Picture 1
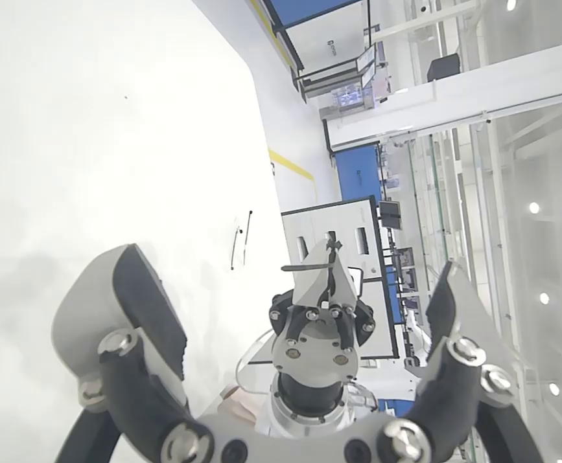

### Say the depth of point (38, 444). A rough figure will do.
0.2 m

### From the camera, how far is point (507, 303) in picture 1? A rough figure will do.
4.2 m

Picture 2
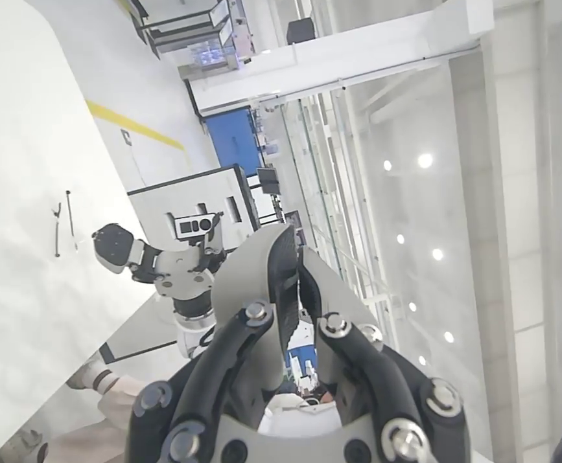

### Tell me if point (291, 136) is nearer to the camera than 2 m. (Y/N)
N

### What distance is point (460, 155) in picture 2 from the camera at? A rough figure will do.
2.9 m

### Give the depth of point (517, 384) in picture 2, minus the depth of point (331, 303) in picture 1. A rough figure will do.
2.4 m

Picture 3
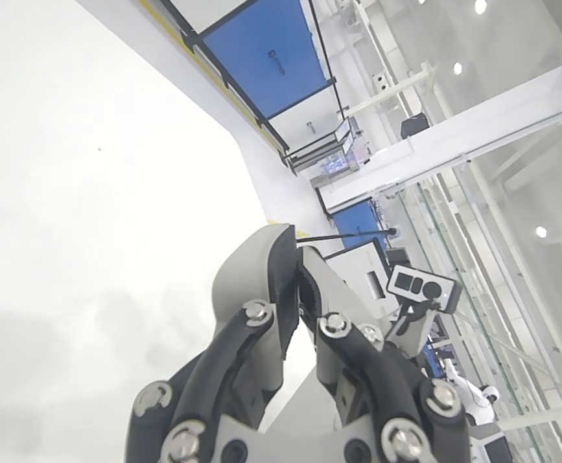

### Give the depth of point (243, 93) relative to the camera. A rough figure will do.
2.8 m

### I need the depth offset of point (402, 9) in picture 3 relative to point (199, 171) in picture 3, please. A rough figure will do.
4.0 m

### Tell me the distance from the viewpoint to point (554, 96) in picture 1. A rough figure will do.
2.5 m

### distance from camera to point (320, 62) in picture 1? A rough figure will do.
3.4 m

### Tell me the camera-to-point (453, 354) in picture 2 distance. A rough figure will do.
3.7 m

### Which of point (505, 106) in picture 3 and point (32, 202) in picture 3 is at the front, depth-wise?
Point (32, 202) in picture 3

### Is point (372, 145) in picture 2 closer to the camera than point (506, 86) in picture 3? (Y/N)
N

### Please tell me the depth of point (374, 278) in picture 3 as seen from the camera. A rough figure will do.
1.1 m

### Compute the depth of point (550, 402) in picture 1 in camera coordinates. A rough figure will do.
3.5 m

